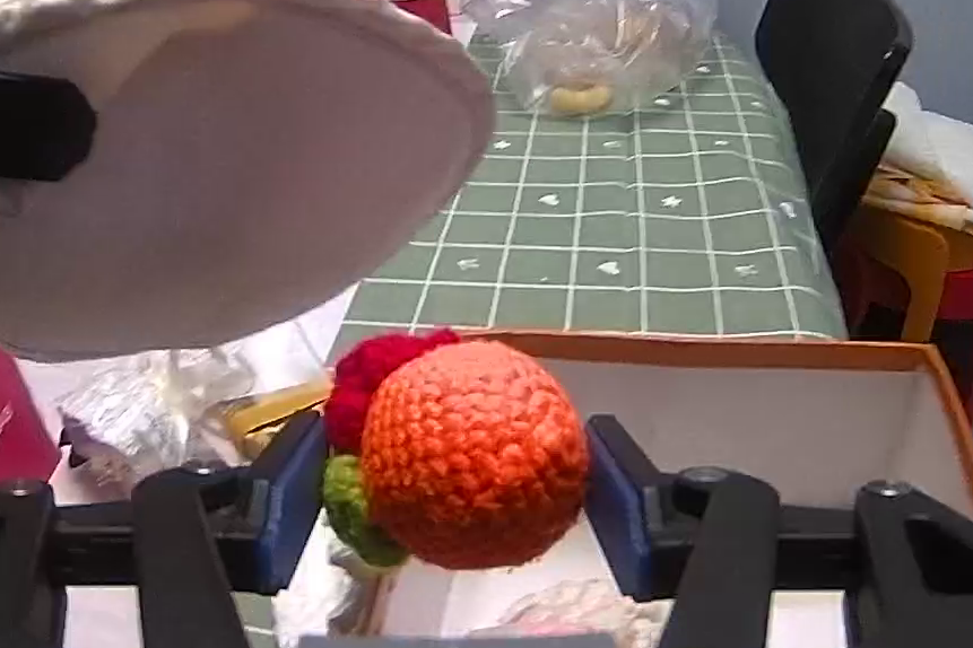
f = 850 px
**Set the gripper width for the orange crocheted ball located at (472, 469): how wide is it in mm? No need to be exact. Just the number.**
37

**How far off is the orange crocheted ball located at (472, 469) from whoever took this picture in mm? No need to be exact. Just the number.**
125

